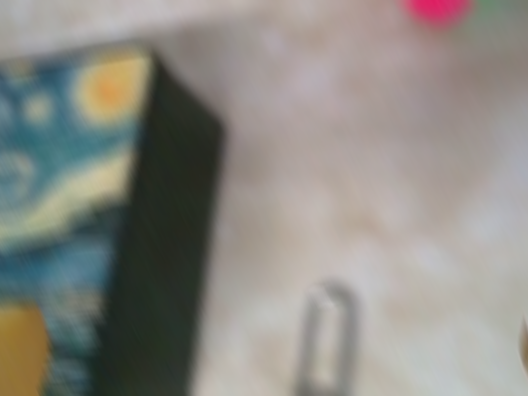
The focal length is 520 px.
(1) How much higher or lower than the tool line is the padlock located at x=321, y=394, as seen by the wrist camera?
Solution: 15.0 cm down
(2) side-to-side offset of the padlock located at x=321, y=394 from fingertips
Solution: 1.9 cm to the right
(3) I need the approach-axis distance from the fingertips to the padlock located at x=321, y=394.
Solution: approx. 10.3 cm
